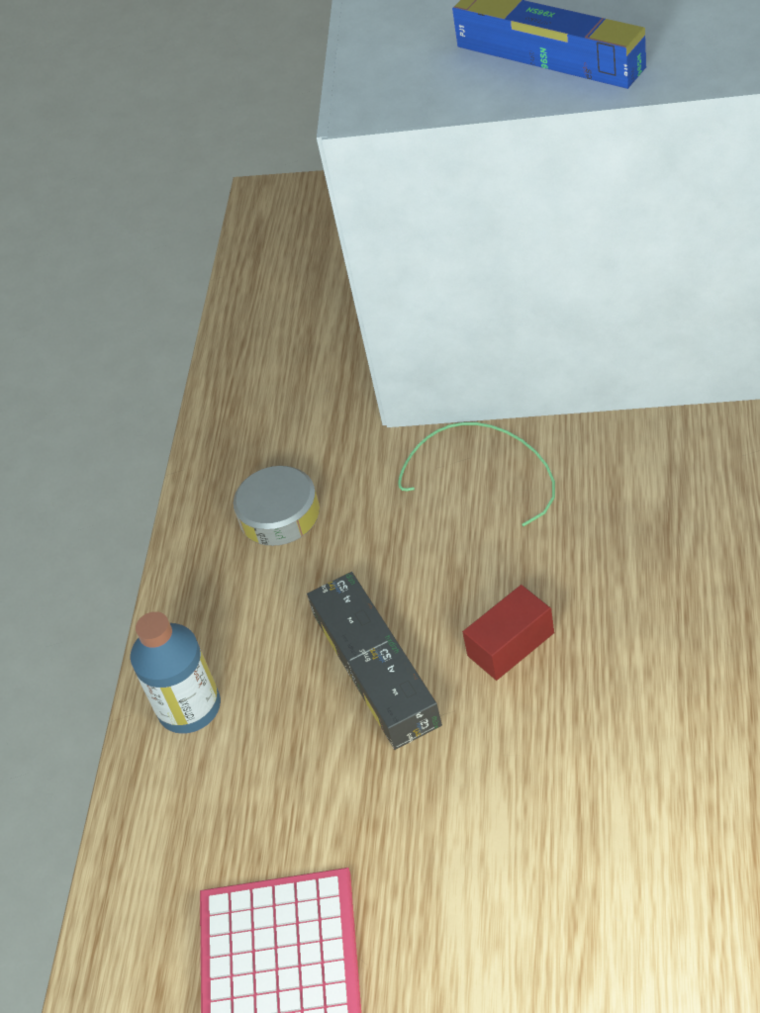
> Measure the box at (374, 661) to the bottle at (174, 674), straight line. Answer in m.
0.18m
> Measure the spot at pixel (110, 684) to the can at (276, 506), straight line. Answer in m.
1.02m
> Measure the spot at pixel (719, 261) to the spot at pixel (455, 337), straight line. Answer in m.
0.27m
